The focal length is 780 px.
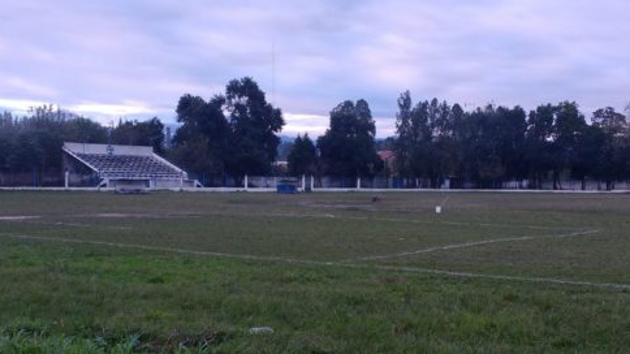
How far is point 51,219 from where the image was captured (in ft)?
94.1

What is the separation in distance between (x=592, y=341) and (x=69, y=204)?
38.0 meters

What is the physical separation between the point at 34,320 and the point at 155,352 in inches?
81.0

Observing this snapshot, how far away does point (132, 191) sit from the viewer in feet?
218

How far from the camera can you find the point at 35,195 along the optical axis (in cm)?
5852

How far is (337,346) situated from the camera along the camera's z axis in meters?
7.31

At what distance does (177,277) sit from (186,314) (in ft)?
10.5

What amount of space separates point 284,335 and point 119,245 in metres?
11.2

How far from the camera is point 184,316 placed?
8.69 m

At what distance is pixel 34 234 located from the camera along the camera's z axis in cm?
2112

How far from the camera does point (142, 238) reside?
20308mm

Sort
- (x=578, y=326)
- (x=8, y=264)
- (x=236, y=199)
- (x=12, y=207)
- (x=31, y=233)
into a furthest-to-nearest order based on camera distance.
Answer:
(x=236, y=199) → (x=12, y=207) → (x=31, y=233) → (x=8, y=264) → (x=578, y=326)

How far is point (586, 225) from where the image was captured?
28.9 metres

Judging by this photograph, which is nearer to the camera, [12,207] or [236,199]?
[12,207]

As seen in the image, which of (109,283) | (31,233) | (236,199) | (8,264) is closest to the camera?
(109,283)

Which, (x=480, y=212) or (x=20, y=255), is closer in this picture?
(x=20, y=255)

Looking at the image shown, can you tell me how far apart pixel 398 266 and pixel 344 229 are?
1037cm

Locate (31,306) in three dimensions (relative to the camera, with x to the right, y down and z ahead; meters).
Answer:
(-3.34, 1.53, 9.12)

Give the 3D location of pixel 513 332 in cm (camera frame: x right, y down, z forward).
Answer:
(208, 163, 816)

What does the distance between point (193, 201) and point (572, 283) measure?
42.1m

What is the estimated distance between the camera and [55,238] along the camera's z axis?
64.7 ft

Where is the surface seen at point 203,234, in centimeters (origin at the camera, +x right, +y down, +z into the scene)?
(-316, 165, 2211)
